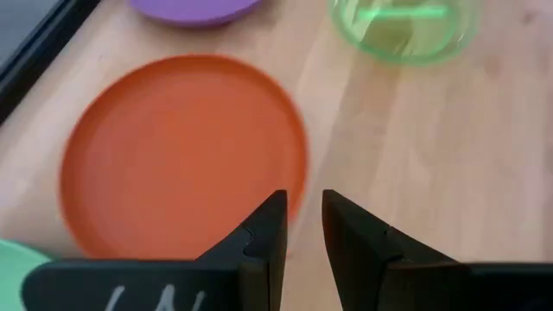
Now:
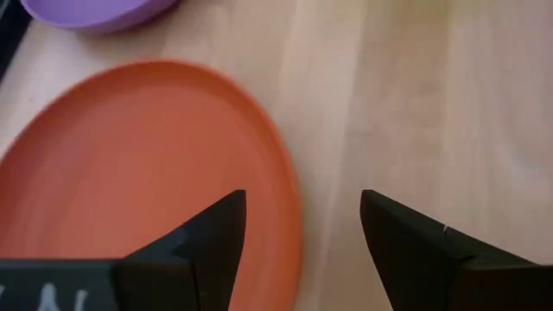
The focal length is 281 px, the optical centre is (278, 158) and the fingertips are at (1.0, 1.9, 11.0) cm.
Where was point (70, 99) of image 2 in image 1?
[150, 69]
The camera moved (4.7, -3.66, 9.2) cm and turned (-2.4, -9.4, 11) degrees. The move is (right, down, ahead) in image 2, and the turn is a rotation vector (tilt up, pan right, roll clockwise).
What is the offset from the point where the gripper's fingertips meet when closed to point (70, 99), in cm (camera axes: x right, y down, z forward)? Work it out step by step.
Match in image 1: (150, 69)
Lens distortion: small
Without the rotation = (150, 69) rotated by (2.4, 9.4, -11) degrees = (186, 83)
Disparity in x = 186 − 70 = 116 px
Pixels from centre = 186 − 278 = -92 px
Depth = (focal length × move right − pixels from centre × move ahead) / disparity = (281 × 4.7 − (-92) × 9.2) / 116 = (1320.7 − (-846.4)) / 116 = 2167.1 / 116 = 18.7 cm
Right of the camera ≈ -14.1 cm
Down from the camera ≈ -4.0 cm
Offset = (right, down, depth) − fingertips = (-14.1, -4.0, 18.7) − (1.0, 1.9, 11.0) = (-15.1, -5.9, 7.7) cm
Is that point where the fingertips would close? no
